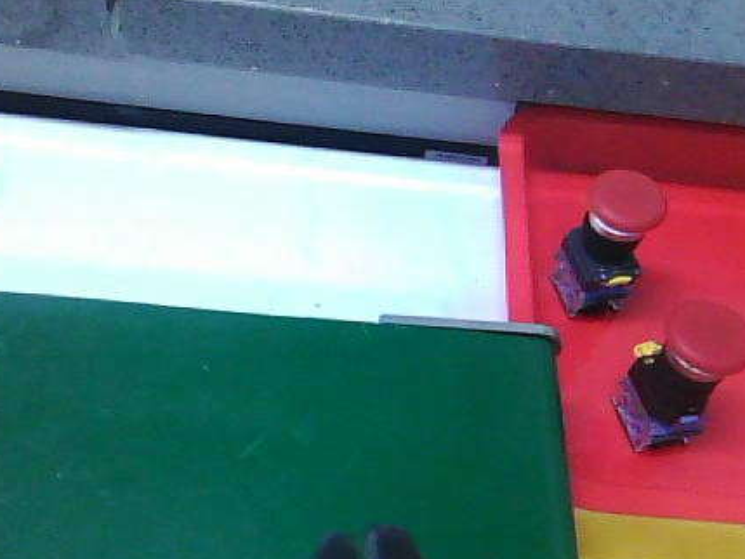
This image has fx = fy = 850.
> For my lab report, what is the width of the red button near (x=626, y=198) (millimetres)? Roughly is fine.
around 35 mm
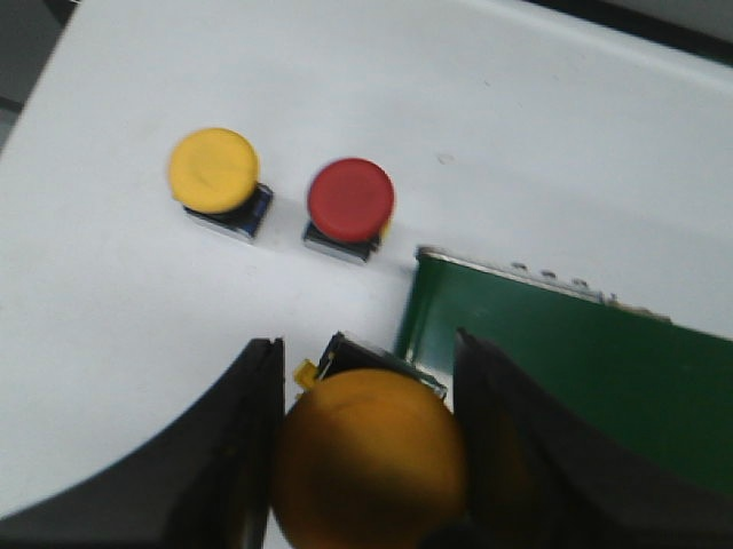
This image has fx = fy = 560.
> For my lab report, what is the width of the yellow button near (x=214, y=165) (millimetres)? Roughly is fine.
around 37 mm
